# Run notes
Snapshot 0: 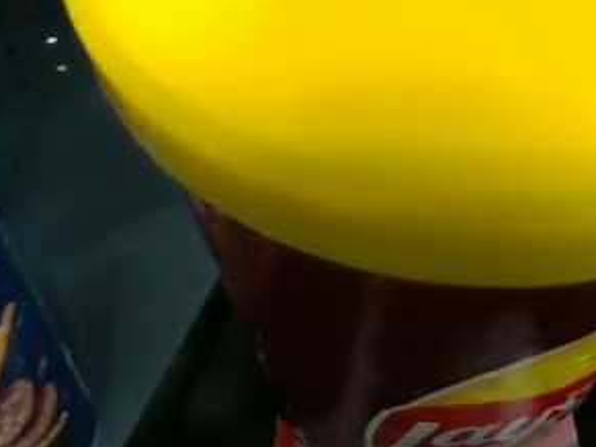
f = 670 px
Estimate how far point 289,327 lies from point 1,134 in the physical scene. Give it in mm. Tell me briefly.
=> Around 438mm, point to point.
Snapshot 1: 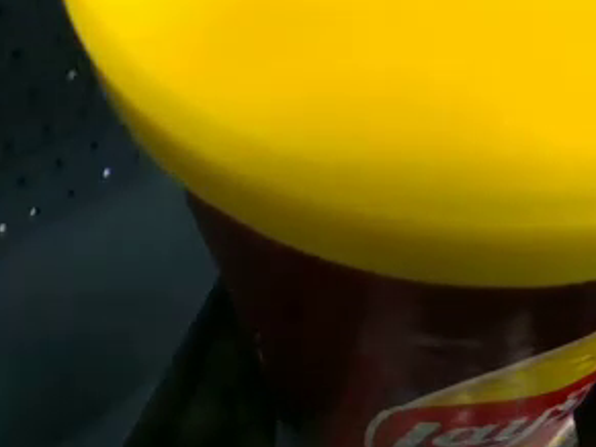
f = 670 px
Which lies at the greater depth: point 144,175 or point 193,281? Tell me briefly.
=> The more distant is point 144,175.
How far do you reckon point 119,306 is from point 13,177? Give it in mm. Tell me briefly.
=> Estimated: 108mm.
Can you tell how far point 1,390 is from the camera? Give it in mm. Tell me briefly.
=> 354mm.
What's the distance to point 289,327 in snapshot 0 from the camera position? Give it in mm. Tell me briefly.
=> Somewhere near 65mm.
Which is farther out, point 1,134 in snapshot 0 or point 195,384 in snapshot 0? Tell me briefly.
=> Probably point 1,134 in snapshot 0.
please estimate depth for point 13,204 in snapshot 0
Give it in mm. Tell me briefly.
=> It's about 404mm away.
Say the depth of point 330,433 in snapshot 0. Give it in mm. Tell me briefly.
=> 82mm.
